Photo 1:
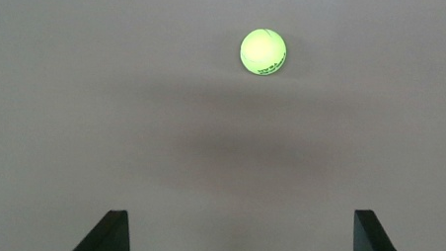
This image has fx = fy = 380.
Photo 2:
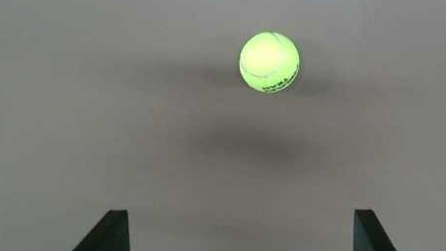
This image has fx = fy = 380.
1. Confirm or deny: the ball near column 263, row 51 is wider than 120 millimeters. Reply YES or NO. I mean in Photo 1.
NO
